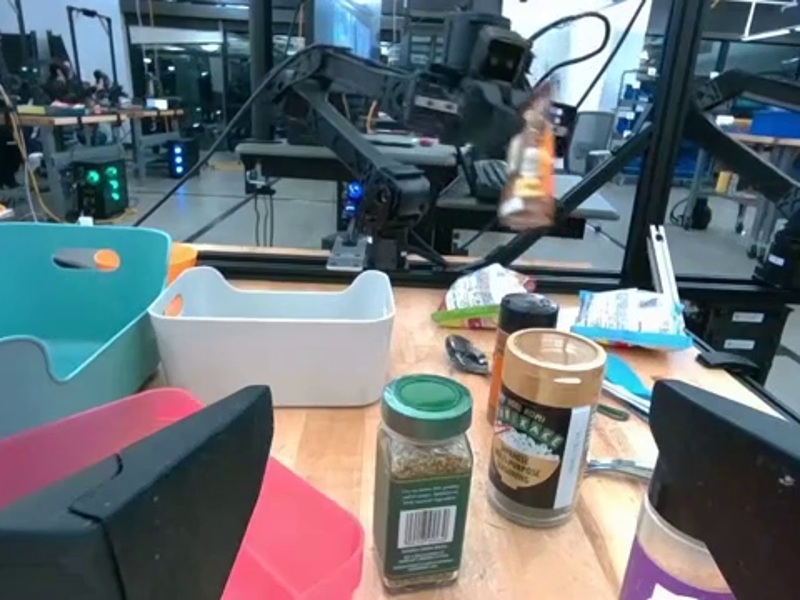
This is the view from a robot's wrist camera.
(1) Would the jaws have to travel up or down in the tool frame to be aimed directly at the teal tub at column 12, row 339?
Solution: down
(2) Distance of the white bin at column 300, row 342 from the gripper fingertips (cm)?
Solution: 32.8 centimeters
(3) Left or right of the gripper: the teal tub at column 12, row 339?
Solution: left
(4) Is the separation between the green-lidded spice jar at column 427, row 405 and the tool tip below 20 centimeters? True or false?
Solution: true
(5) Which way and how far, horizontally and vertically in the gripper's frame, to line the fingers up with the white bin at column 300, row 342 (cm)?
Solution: 9.5 centimeters to the left; 11.6 centimeters down
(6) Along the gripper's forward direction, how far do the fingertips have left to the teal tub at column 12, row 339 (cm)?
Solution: 14.6 centimeters
